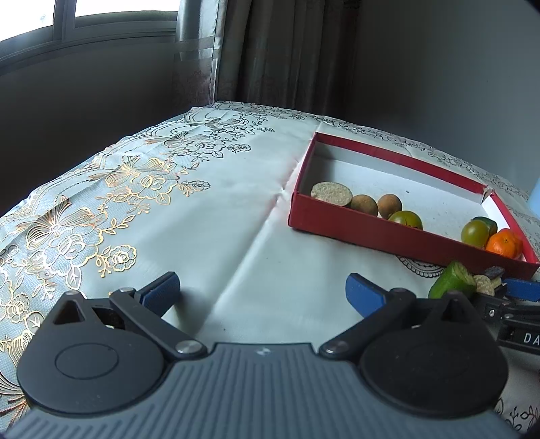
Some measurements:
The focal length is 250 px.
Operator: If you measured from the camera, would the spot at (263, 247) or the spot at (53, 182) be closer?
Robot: the spot at (263, 247)
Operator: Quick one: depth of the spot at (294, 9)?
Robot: Around 64.8 cm.
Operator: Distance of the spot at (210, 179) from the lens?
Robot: Estimated at 27.0 cm.
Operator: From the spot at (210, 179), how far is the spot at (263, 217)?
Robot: About 8.3 cm.
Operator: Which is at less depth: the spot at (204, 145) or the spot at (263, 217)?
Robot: The spot at (263, 217) is closest.
